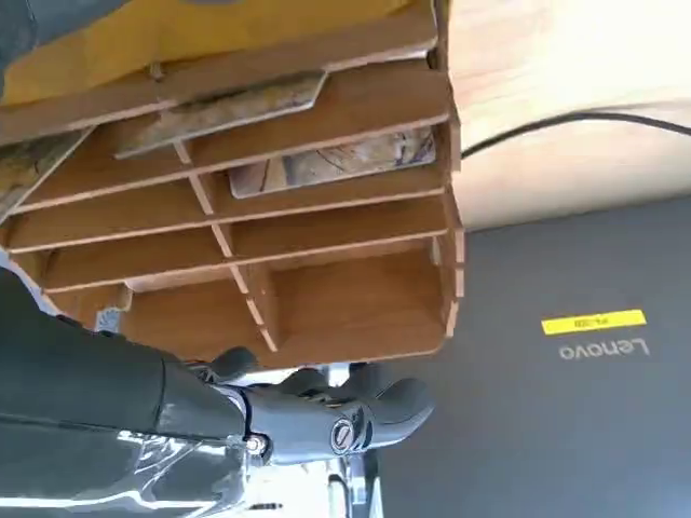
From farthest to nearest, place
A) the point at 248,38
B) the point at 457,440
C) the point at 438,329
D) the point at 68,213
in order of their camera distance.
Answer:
1. the point at 457,440
2. the point at 438,329
3. the point at 68,213
4. the point at 248,38

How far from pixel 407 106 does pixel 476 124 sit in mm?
158

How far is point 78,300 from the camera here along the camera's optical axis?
0.25 metres

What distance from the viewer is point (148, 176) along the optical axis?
0.594 feet

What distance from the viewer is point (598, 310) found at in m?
0.40

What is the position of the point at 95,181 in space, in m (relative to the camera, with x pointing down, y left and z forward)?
(-0.032, 0.103, 0.184)

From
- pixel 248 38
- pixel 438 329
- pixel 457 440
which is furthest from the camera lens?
pixel 457 440

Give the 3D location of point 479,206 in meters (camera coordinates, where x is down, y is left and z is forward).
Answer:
(-0.046, -0.118, 0.426)

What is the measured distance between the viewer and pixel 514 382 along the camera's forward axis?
1.235ft

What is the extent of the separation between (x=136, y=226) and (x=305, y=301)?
0.378ft

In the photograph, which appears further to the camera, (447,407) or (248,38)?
(447,407)

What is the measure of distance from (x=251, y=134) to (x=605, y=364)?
1.082ft

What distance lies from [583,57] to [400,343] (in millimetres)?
186

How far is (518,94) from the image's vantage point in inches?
11.39

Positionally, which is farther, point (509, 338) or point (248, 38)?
point (509, 338)

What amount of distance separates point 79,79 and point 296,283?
16.3cm

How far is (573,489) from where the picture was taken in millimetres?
330

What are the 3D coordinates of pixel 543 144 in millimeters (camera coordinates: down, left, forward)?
(-82, -140, 344)

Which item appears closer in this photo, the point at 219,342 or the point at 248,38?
the point at 248,38

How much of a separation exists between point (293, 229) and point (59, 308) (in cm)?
13.5

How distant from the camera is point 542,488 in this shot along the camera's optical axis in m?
0.33

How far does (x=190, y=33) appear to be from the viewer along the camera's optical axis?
161 mm

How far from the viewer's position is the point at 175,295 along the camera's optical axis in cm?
29.5
